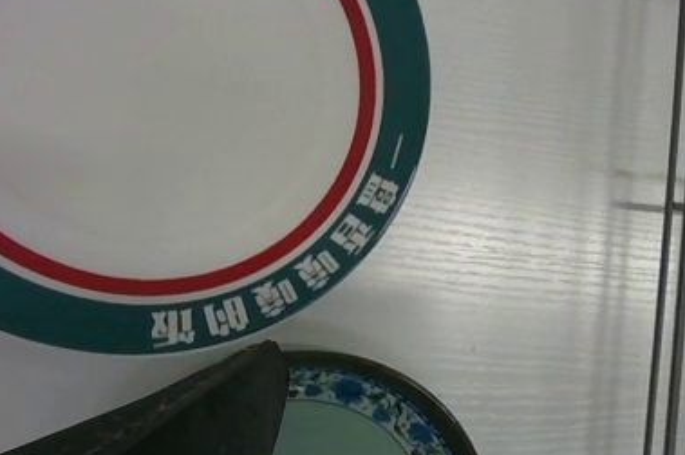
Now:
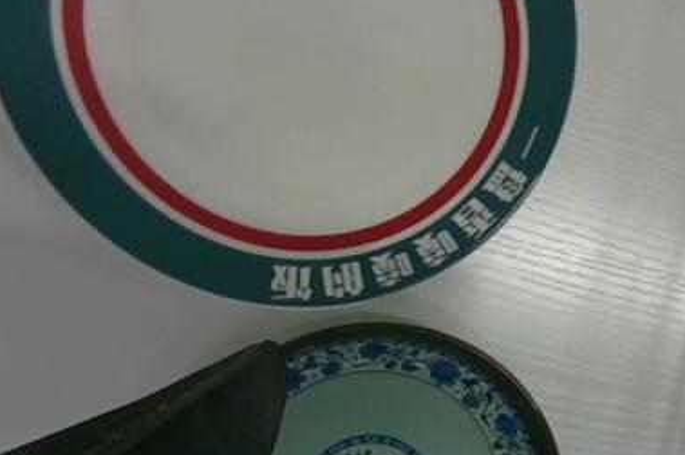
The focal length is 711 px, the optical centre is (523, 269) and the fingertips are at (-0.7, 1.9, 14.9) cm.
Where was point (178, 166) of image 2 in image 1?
[32, 227]
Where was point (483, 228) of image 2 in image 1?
[362, 243]
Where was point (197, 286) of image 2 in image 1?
[68, 346]
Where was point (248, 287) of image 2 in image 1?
[126, 340]
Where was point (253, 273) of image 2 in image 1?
[131, 324]
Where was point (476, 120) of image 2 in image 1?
[340, 137]
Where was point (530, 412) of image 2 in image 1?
[441, 417]
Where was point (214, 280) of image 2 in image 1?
[87, 338]
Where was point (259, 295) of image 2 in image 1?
[139, 345]
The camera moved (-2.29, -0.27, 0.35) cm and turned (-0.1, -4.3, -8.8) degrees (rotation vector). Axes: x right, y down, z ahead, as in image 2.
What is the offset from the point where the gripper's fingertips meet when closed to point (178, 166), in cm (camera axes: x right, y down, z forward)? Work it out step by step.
In image 1: (32, 227)
Lens distortion: small
Without the rotation = (32, 227) rotated by (0.1, 4.3, 8.8) degrees = (118, 161)
Parallax in x = 118 − 178 = -60 px
Pixels from centre = 118 − 523 = -405 px
Depth = (focal length × move right − pixels from centre × move ahead) ÷ parallax = (711 × (-2.29) − (-405) × 0.35) ÷ (-60) = (-1628.19 − (-141.75)) ÷ (-60) = -1486.44 ÷ (-60) = 24.8 cm
Right of the camera ≈ -12.2 cm
Down from the camera ≈ -3.6 cm
Offset = (right, down, depth) − fingertips = (-12.2, -3.6, 24.8) − (-0.7, 1.9, 14.9) = (-11.5, -5.5, 9.9) cm
If I closed now, would that point be between the fingertips? no
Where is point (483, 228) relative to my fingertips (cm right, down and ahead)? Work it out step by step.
In image 1: (362, 243)
Lens distortion: small
Without the rotation = (362, 243) rotated by (0.1, 4.3, 8.8) degrees = (423, 222)
Parallax in x = 423 − 483 = -60 px
Pixels from centre = 423 − 523 = -100 px
Depth = (focal length × move right − pixels from centre × move ahead) ÷ parallax = (711 × (-2.29) − (-100) × 0.35) ÷ (-60) = (-1628.19 − (-35)) ÷ (-60) = -1593.19 ÷ (-60) = 26.6 cm
Right of the camera = (x − centre x) × depth ÷ focal length = (483 − 523) × 26.6 ÷ 711 = -1.5 cm
Down from the camera = (y − centre y) × depth ÷ focal length = (228 − 269) × 26.6 ÷ 711 = -1.5 cm
Offset = (right, down, depth) − fingertips = (-1.5, -1.5, 26.6) − (-0.7, 1.9, 14.9) = (-0.8, -3.4, 11.7) cm
If I closed now, would that point be between the fingertips? no
